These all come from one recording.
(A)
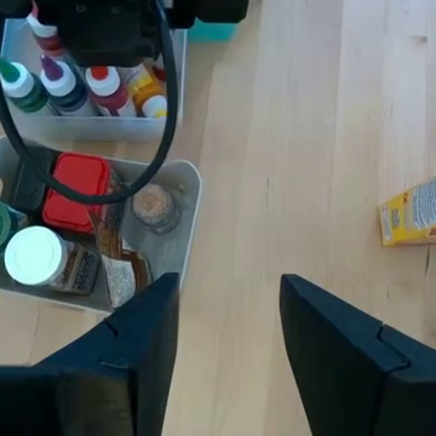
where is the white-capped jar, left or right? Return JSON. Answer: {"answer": "left"}
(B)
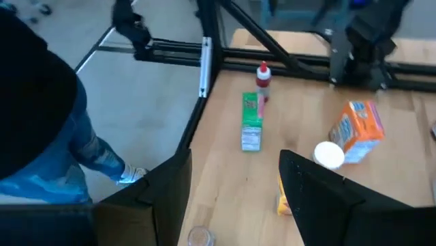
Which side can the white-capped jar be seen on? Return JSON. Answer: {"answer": "right"}
